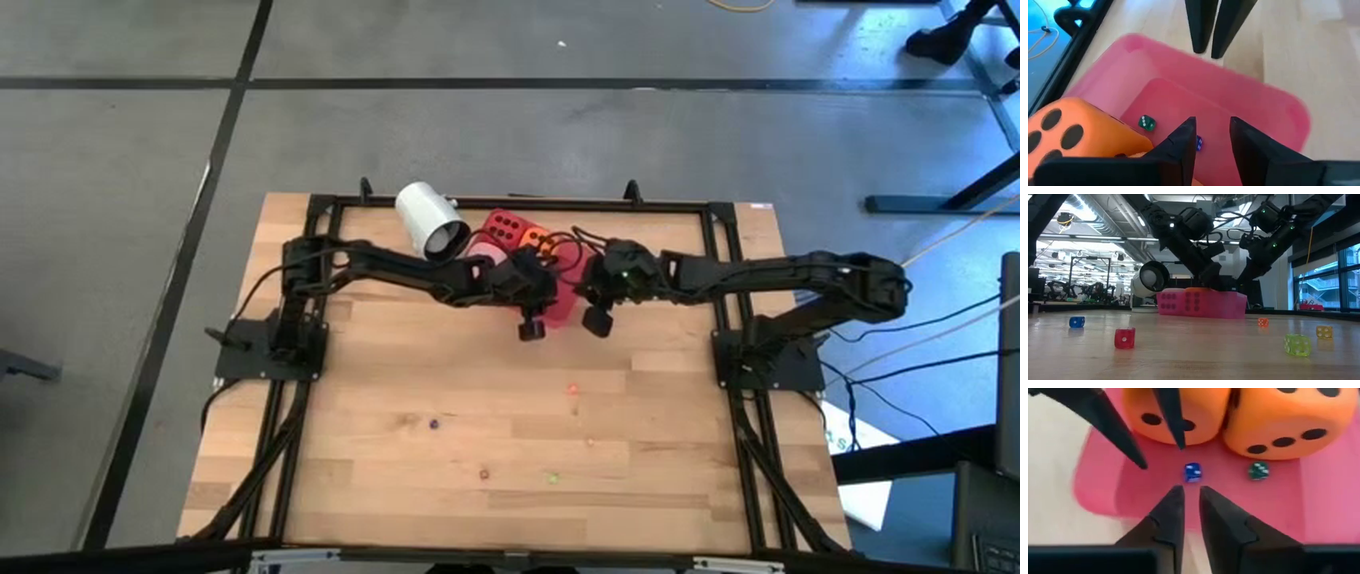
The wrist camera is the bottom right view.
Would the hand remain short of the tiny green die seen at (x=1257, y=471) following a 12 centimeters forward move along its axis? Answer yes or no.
No
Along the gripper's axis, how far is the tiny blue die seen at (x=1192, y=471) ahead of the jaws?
It's 90 millimeters.
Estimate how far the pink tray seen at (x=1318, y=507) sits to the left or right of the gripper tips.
Just about 116 millimeters right.
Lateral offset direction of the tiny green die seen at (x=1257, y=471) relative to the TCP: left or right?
My answer: right.
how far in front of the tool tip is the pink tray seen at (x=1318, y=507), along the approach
Looks like 79 millimeters.
